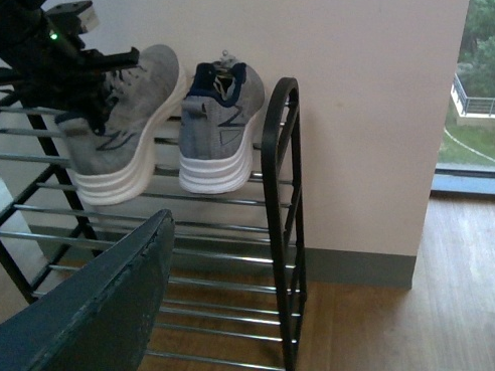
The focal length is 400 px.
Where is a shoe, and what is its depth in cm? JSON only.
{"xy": [112, 159], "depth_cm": 41.9}
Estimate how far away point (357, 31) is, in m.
0.563
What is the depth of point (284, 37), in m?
0.576
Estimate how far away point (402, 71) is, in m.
0.592
